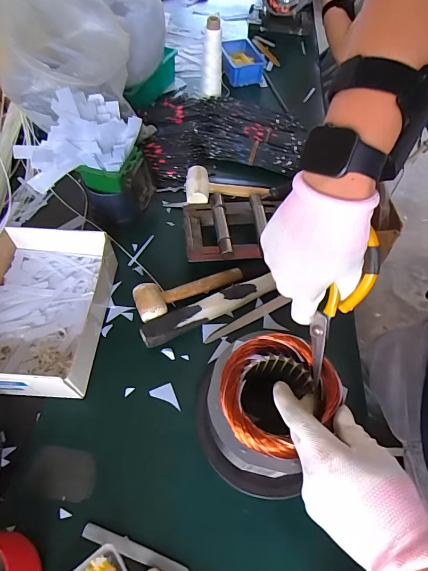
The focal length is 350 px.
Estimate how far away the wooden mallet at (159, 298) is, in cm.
58.0
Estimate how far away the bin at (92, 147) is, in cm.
61.3
